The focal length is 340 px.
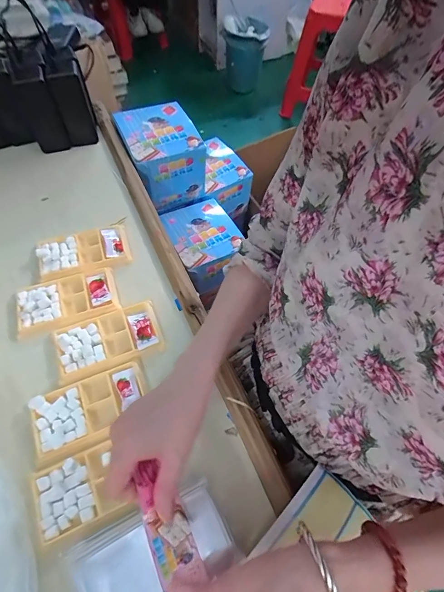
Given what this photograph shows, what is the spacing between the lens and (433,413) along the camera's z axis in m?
0.20

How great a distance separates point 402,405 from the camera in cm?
22.6

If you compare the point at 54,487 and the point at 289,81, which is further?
the point at 289,81

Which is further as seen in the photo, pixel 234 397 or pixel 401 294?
pixel 234 397

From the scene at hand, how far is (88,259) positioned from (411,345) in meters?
0.47

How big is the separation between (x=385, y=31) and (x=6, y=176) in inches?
26.64

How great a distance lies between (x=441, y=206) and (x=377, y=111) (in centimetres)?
7.5

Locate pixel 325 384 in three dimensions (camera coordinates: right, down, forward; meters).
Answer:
(0.087, 0.074, 0.282)

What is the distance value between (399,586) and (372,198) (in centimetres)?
27.0

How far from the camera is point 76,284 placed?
494 mm

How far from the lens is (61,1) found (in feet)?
5.01

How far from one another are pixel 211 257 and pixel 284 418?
15.22 inches

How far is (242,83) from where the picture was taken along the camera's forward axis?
5.674 ft

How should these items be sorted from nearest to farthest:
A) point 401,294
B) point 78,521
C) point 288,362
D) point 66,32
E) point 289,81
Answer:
point 401,294, point 288,362, point 78,521, point 66,32, point 289,81

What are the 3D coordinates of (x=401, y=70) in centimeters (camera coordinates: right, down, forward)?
(9.9, -12.5, 18.7)

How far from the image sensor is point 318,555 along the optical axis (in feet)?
0.82

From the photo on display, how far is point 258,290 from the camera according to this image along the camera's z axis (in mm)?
366

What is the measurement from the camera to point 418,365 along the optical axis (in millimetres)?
201

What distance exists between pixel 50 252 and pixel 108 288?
0.377ft

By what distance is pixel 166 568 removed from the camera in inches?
10.74

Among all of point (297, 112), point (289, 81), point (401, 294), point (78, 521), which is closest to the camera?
point (401, 294)

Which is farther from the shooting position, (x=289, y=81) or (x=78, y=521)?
(x=289, y=81)

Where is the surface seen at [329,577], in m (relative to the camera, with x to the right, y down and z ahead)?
(0.077, 0.202, 0.242)
